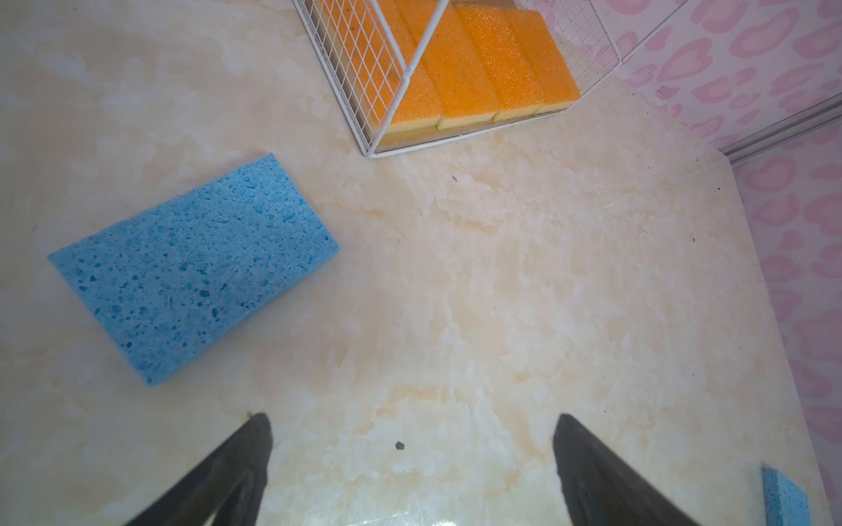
Query: If a sensor reports each object's distance from the lens in meters, which reading would be higher, the blue sponge at 173,275 or the orange sponge at 487,24?
Result: the orange sponge
Query: When the blue sponge at 173,275 is pulled away from the orange sponge at 487,24, which side of the blue sponge at 173,275 goes last, right or left?
Result: right
Query: If this scene were split into depth-ordered layers for compositing, would the layer for the blue sponge at 173,275 sit below the layer for the orange sponge at 487,24?
Result: no
Query: Which direction, left or right, is a sideways-moving arm going if it passes over the orange sponge at 487,24 before the blue sponge at 173,275?
Result: left
